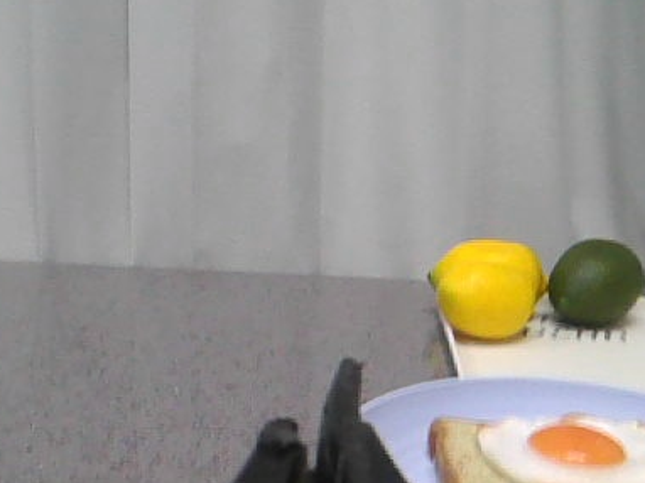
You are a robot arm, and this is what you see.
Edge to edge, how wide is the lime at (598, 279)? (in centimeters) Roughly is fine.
Something like 7cm.
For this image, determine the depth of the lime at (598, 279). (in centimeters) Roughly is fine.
I'd say 63cm.
